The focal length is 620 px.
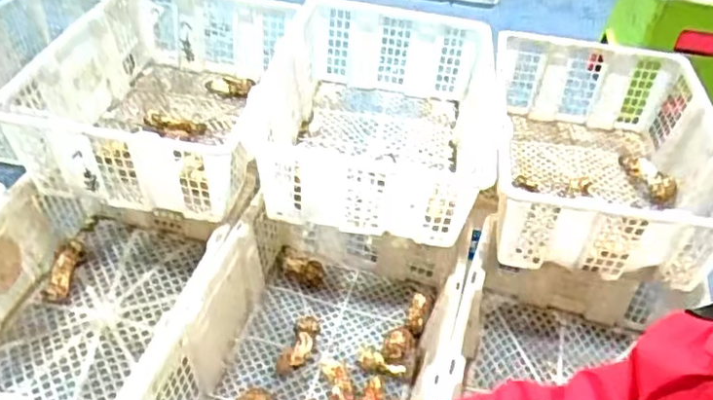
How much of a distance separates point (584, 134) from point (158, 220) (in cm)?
81.3

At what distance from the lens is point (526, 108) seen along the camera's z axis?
3.895 ft

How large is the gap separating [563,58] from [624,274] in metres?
0.435

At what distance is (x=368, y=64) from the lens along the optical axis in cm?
118.0

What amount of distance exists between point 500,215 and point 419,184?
17.9cm

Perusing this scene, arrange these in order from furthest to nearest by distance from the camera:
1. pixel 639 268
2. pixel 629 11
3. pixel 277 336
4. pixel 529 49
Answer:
pixel 629 11 > pixel 529 49 > pixel 277 336 > pixel 639 268

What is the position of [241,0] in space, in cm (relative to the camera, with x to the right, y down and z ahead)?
(-20.1, -35.0, 110.0)

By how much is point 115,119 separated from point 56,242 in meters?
0.228

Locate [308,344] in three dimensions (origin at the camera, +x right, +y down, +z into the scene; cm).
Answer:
(-7.3, 21.9, 94.7)

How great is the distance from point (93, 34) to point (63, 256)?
0.362m

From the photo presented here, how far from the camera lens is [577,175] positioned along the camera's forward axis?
1063 mm

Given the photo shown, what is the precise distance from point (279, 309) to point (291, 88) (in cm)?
37.4

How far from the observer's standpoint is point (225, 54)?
1.215m

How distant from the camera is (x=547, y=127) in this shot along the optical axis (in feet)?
3.887

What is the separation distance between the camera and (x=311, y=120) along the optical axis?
112.1cm

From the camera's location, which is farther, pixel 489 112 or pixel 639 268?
pixel 489 112

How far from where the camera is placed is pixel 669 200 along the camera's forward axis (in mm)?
1006

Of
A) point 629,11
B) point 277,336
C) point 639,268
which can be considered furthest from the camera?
point 629,11

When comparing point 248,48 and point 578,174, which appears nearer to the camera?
point 578,174

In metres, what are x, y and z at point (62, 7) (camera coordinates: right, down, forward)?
(-0.630, -0.415, 1.373)

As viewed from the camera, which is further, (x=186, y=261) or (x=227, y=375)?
(x=186, y=261)

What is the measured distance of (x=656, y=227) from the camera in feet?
2.682

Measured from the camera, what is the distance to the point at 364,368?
3.073ft
